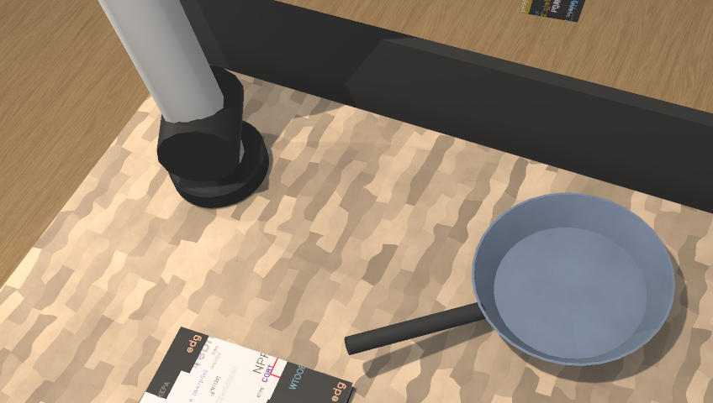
Q: From this vantage point, how far off is the pan at (559, 283)? Use a full sentence.
A: Along the camera's viewing axis, the pan at (559, 283) is 43.8 inches out.
Q: How far from the camera would you say pixel (643, 343) is? Use a full sentence.
A: The distance between the lens and pixel (643, 343) is 39.8 inches.
Q: How far is pixel (280, 363) from where the picture was taken? Use a full sentence.
A: The distance between the camera and pixel (280, 363) comes out to 42.8 inches.
